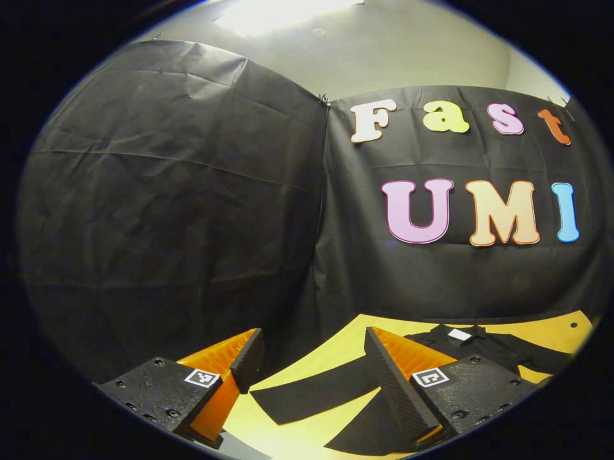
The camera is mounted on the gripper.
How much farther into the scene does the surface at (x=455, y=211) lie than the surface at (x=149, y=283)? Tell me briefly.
It's 27.8 cm farther away.
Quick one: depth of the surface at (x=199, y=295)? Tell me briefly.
Around 48.1 cm.
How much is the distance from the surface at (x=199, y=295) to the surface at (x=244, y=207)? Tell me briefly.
Roughly 33.3 cm in a straight line.
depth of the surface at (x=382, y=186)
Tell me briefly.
Roughly 83.5 cm from the viewpoint.
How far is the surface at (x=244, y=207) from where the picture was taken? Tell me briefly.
The depth is 62.1 cm.
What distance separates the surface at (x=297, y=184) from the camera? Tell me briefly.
I'd estimate 81.4 cm.
